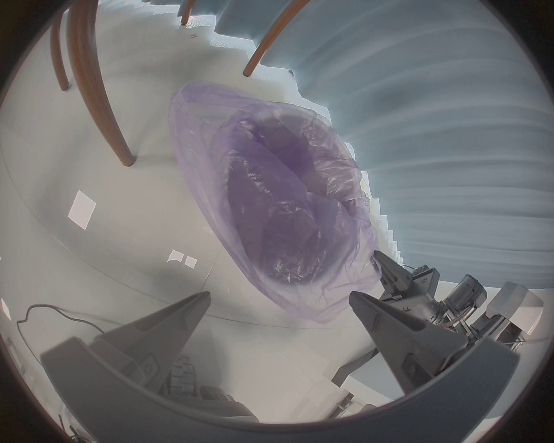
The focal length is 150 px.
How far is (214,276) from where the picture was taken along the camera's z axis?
342 millimetres

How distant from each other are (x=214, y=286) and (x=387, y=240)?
48.49 inches

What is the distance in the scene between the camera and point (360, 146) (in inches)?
23.31

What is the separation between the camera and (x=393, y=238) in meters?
1.03

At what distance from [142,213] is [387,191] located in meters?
0.97

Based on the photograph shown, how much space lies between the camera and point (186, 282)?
303mm

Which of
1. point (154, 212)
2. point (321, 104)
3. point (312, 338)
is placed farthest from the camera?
point (312, 338)

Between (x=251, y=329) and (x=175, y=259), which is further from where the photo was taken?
(x=251, y=329)

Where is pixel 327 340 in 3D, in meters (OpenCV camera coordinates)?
(0.267, 0.622, 0.636)

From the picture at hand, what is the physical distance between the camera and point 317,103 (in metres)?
0.47

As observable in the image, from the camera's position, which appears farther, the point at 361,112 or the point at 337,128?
the point at 337,128

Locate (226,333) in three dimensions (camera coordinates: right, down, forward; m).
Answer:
(-0.144, 0.317, 0.354)

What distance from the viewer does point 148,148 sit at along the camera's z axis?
0.795 ft

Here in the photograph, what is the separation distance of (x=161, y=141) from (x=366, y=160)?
2.483 ft

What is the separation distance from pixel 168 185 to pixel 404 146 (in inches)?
31.32

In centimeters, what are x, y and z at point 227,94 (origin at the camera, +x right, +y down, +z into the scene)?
(-14.0, -36.0, 32.6)

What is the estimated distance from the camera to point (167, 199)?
278 mm

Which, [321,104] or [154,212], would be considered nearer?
[154,212]

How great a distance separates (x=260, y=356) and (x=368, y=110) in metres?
0.94

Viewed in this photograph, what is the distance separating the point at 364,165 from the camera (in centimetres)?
60.7

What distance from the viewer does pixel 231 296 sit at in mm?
367

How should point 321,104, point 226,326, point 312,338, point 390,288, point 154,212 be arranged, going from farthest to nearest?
point 312,338 → point 321,104 → point 226,326 → point 154,212 → point 390,288

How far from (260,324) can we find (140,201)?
47.1 centimetres
